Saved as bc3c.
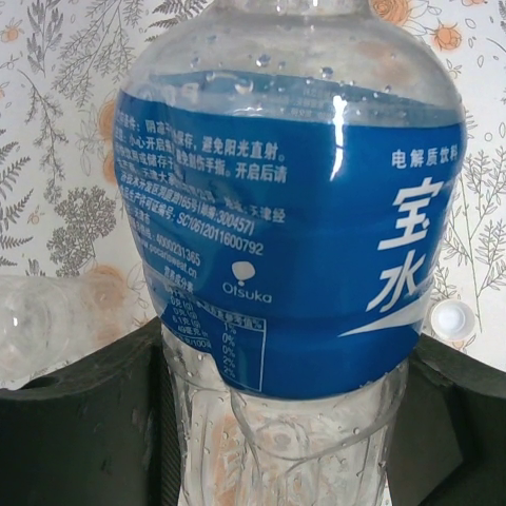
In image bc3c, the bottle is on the left.
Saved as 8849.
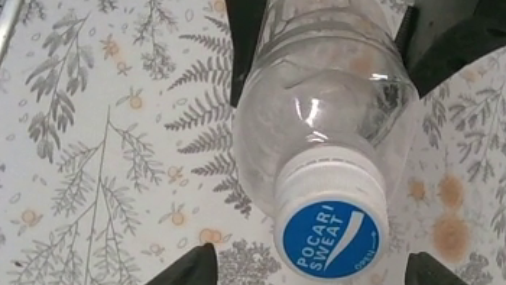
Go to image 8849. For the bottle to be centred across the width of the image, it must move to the left.
